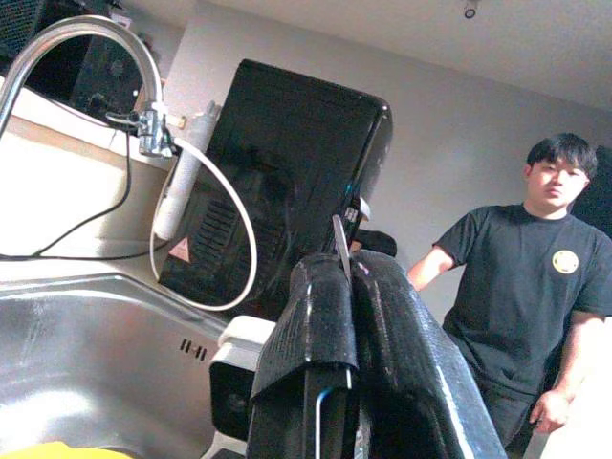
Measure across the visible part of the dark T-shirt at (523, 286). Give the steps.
Physical span ≈ 55.5 cm
Endpoints: (523, 207), (523, 398)
Span in pixels = 398 − 207 = 191 px
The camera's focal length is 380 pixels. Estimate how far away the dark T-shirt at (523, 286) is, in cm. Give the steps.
Distance from the camera = focal length × physical span / span in pixels = 380 × 55.5 / 191 = 110.4 cm
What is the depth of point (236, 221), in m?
0.649
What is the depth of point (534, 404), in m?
1.106
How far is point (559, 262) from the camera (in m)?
1.061
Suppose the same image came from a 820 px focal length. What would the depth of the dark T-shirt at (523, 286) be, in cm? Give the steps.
Distance from the camera = focal length × physical span / span in pixels = 820 × 55.5 / 191 = 238.3 cm
